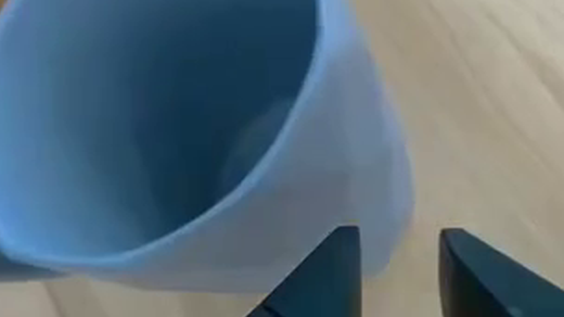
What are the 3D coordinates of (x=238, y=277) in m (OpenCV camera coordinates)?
(-0.009, 0.027, 0.140)

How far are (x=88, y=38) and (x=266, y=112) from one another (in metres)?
0.063

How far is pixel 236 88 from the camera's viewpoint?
0.644 ft

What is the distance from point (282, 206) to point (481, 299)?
4.7cm

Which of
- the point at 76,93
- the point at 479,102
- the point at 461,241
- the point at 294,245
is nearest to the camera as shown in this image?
the point at 461,241

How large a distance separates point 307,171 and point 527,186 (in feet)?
0.284

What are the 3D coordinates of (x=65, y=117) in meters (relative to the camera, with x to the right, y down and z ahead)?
(-0.055, -0.011, 0.164)

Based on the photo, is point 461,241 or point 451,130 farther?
point 451,130

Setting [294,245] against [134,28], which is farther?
[134,28]

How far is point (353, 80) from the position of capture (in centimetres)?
12.6

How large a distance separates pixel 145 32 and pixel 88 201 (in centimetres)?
4.9

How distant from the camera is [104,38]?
167 mm

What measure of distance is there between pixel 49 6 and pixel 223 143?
0.073m

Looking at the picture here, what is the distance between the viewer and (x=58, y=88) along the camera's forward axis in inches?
6.38

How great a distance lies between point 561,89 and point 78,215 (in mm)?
142

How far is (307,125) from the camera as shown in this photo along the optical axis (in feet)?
0.366

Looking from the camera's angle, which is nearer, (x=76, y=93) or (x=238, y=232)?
(x=238, y=232)

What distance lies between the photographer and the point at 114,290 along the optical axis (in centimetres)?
41.3

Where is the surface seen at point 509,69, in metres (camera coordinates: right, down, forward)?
(0.074, -0.029, 0.189)

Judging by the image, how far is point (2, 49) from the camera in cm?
14.9

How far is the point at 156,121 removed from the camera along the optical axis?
0.189m

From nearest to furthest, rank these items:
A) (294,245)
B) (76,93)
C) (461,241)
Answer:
(461,241), (294,245), (76,93)

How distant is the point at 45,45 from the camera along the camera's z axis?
0.157 meters
